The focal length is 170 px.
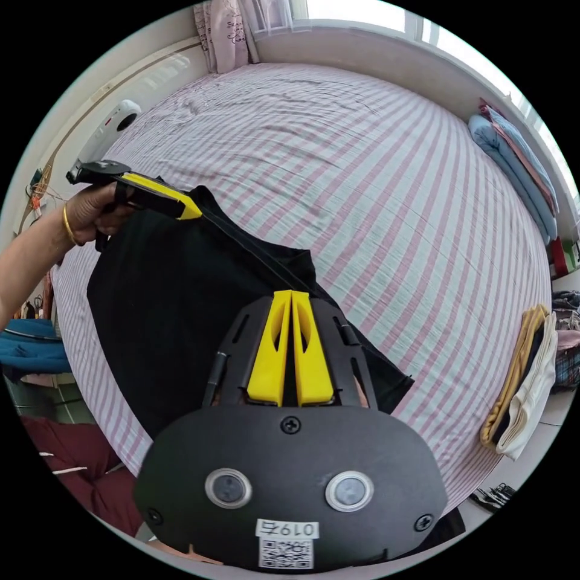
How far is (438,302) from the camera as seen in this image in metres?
0.213

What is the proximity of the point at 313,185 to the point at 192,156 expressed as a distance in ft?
1.216

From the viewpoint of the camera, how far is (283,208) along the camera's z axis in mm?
259

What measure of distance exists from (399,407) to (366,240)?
0.269m

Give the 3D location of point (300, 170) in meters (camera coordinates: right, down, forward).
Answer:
(0.016, -0.234, 0.271)

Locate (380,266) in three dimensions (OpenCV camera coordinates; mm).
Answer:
(132, -41, 231)

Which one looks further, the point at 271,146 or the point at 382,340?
the point at 271,146

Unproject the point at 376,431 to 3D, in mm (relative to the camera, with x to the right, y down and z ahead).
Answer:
(29, 46, 41)

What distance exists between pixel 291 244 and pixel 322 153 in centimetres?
22.5

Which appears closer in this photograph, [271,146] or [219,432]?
[219,432]

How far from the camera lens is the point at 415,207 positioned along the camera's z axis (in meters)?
0.241

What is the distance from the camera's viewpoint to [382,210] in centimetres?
24.4

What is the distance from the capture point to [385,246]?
234 millimetres

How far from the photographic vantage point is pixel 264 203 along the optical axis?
0.264m

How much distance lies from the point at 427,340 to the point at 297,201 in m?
0.308

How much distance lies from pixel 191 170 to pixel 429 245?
0.551 meters

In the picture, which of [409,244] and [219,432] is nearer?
[219,432]

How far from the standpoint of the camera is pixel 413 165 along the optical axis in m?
0.258

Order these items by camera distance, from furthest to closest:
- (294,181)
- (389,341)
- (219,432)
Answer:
(294,181) → (389,341) → (219,432)

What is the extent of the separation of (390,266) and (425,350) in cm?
14.3

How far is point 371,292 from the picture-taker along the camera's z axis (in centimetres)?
22.9

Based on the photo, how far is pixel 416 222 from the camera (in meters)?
0.237

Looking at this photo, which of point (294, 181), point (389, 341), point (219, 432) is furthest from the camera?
point (294, 181)
